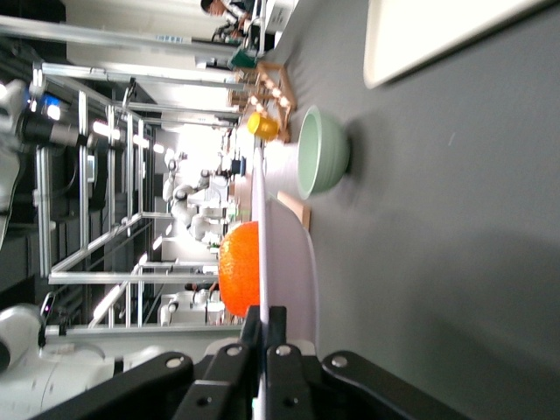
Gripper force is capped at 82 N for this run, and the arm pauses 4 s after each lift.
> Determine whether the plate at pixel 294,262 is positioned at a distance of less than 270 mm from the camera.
Yes.
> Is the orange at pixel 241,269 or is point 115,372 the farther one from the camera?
Looks like point 115,372.
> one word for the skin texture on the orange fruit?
dimpled
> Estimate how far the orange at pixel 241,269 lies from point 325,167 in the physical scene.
It's about 287 mm.
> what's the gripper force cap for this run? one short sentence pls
The gripper force is capped at 82 N.
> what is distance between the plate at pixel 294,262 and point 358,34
Roughly 428 mm.
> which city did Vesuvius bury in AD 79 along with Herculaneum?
Pompeii
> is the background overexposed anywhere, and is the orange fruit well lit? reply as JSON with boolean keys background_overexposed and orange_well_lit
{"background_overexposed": true, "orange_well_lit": true}
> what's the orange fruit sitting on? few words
on the pale lavender plate
